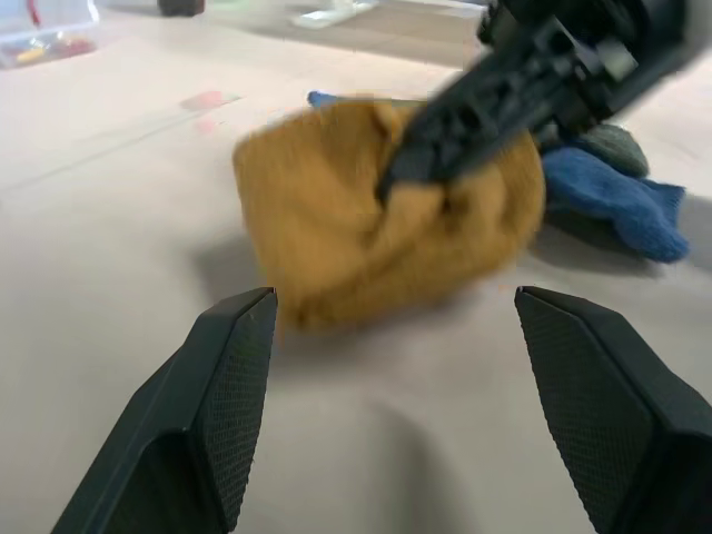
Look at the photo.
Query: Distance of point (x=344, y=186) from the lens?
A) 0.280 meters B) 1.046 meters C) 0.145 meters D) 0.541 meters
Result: C
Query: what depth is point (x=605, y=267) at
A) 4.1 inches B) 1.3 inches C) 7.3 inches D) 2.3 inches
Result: C
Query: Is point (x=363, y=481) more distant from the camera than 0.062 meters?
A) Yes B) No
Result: A
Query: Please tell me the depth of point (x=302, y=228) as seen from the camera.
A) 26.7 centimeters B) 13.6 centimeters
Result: B
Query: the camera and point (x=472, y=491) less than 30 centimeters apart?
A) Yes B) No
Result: A
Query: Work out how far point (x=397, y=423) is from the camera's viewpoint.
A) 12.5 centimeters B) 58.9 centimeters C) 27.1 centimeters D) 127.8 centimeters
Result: A
